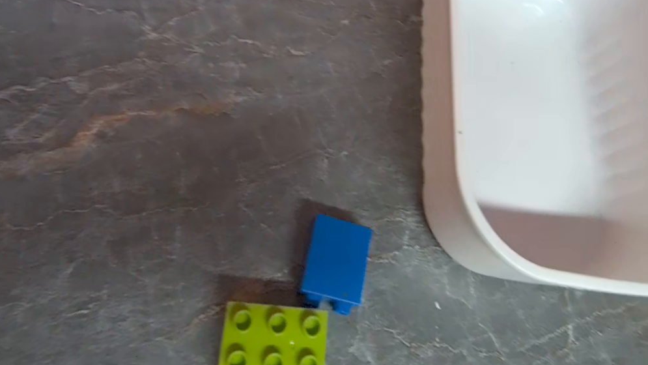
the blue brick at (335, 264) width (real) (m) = 0.032
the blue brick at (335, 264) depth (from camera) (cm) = 22.7
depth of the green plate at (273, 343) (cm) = 20.2
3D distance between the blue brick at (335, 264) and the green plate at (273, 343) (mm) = 46
